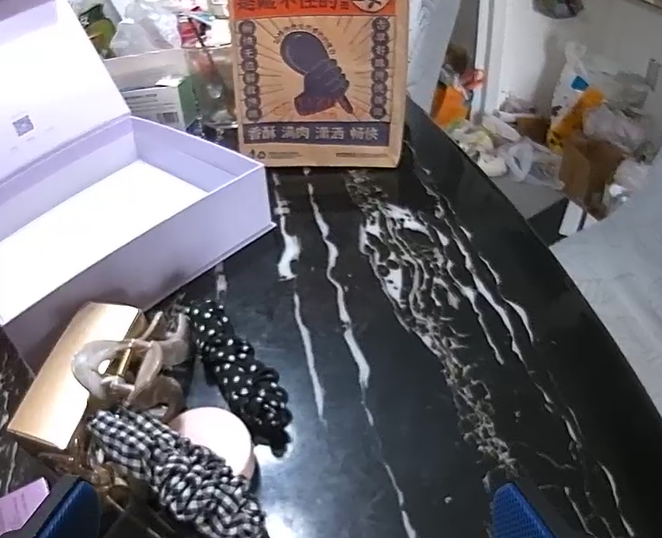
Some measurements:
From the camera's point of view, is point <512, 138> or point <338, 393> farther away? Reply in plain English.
Of the two, point <338, 393> and point <512, 138>, the farther is point <512, 138>.
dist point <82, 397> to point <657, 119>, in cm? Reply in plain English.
Point <82, 397> and point <657, 119> are 229.9 cm apart.
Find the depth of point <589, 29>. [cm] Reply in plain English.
The camera is separated from point <589, 29> by 181.8 cm.
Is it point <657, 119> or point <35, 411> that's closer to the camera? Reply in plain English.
Looking at point <657, 119> and point <35, 411>, what sits nearer the lens is point <35, 411>.
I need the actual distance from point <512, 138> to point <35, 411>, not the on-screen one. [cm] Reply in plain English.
Point <512, 138> and point <35, 411> sit about 213.9 cm from each other.
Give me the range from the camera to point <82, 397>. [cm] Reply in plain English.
The camera is separated from point <82, 397> by 22.2 cm.
